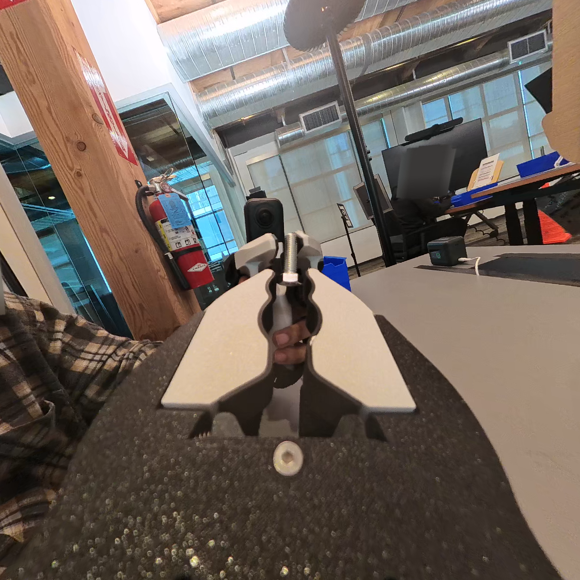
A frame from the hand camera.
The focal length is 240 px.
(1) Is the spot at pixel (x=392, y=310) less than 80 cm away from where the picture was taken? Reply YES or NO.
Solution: YES
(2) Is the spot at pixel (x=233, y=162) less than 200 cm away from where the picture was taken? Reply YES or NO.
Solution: NO
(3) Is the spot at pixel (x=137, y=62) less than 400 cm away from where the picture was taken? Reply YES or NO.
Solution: YES
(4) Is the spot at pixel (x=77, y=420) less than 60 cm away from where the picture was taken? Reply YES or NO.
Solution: YES
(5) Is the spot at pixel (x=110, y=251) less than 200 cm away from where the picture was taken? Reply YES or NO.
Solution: YES
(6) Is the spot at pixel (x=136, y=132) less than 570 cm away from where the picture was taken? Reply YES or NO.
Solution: YES
